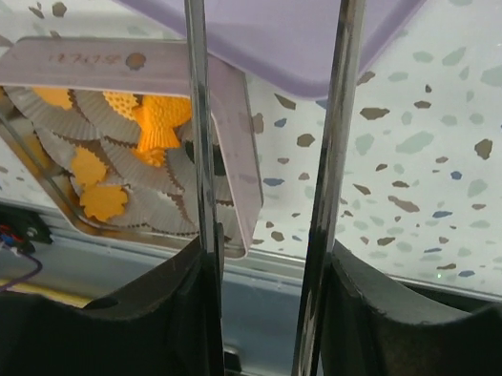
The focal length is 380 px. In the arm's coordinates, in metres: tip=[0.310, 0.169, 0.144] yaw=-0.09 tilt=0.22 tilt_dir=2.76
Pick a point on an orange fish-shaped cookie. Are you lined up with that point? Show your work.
Orange fish-shaped cookie: at (161, 114)
Spot straight below the gripper: (311, 67)
Gap right in the picture ≈ -0.093 m
Gap up in the picture ≈ -0.027 m
Picture right, in the arm's axes = (cos(yaw), sin(yaw)) = (cos(-0.09), sin(-0.09)) = (0.996, -0.090)
Picture up, in the arm's axes = (-sin(yaw), cos(yaw)) = (0.090, 0.996)
Move = gap right · picture right + gap up · picture up = -0.093 · (0.996, -0.090) + (-0.027) · (0.090, 0.996) = (-0.095, -0.019) m
New position = tip + move = (0.310, 0.169) + (-0.095, -0.019) = (0.215, 0.150) m
Distance to move = √((-0.095)² + (-0.019)²) = 0.097 m
Lined up (within 0.02 m)? 0.097 ≥ 0.02, so no
